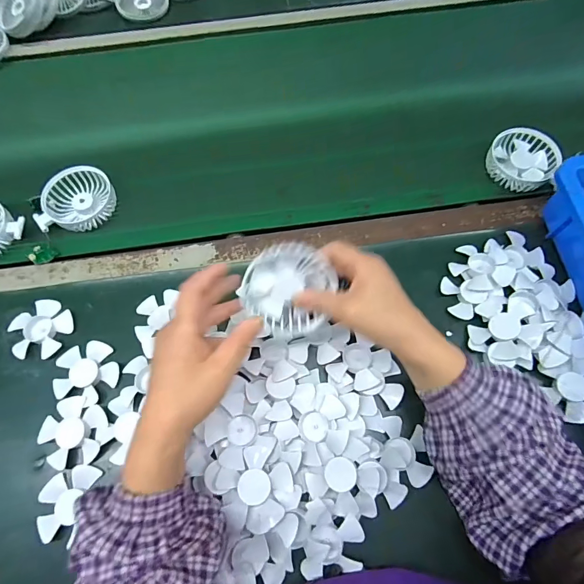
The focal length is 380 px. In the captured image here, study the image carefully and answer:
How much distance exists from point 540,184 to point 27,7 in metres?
0.898

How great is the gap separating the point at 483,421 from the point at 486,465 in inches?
1.68

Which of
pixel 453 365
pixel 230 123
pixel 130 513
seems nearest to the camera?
pixel 130 513

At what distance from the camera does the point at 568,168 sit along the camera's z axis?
0.448m

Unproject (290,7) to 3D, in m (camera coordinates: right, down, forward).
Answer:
(-0.002, -0.548, 0.730)

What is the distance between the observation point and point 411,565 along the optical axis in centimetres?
36.5

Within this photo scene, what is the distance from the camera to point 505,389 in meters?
0.330

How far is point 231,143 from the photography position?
0.899 metres

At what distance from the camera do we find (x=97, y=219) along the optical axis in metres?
0.526

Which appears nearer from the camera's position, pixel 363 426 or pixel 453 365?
pixel 453 365

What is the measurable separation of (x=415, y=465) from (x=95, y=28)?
0.904 metres

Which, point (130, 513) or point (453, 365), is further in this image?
point (453, 365)

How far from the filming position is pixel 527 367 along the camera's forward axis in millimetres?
443

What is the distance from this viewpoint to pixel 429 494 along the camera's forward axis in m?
0.402

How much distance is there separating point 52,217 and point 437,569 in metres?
0.615

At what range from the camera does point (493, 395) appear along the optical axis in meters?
0.329

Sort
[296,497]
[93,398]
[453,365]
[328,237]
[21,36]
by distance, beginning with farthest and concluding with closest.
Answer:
[21,36]
[328,237]
[93,398]
[296,497]
[453,365]

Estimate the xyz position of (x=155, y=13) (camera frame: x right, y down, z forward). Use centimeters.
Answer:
(-26.0, -53.0, 72.1)

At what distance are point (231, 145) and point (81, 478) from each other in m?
0.745

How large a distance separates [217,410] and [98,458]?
14.1 cm

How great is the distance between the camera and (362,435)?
0.401m

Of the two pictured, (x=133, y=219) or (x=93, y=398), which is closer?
(x=93, y=398)

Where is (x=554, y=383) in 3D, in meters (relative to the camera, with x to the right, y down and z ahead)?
(0.298, 0.104, 0.431)
